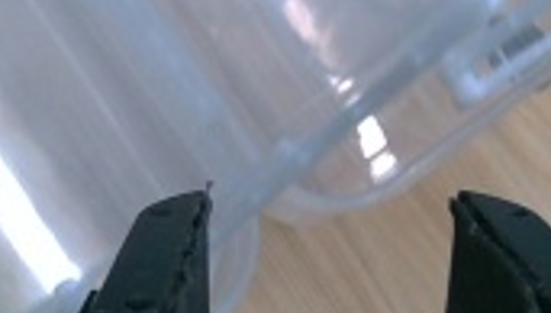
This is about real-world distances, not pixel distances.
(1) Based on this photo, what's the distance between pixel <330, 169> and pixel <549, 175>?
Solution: about 5 in
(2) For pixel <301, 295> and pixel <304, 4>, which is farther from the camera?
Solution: pixel <304, 4>
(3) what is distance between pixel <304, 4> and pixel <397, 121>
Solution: about 3 in
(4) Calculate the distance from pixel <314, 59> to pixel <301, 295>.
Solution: about 5 in
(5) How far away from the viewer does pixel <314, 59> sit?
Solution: about 14 in
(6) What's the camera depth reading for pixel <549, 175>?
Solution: about 15 in
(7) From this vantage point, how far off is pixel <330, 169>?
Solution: about 13 in
